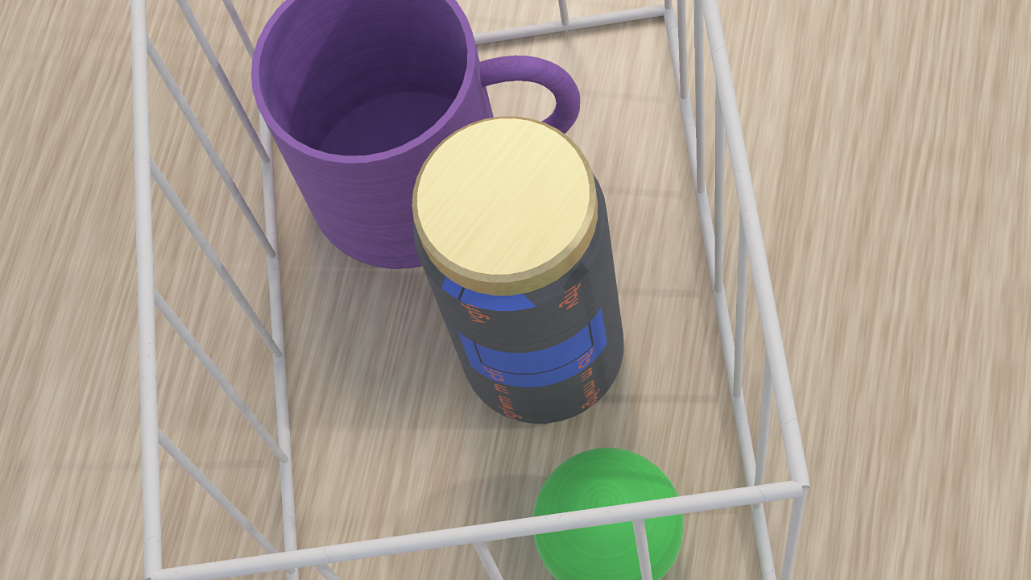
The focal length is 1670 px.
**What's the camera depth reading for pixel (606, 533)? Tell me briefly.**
Somewhere near 598 mm.

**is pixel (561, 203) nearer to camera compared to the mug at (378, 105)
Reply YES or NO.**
YES

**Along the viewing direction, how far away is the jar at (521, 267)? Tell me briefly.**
It's 542 mm away.

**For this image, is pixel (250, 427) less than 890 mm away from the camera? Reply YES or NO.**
YES

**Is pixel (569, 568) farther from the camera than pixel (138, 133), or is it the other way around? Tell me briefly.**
Pixel (569, 568), I'd say.

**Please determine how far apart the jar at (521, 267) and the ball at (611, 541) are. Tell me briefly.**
Roughly 117 mm in a straight line.

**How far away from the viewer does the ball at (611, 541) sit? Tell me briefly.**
Around 598 mm.

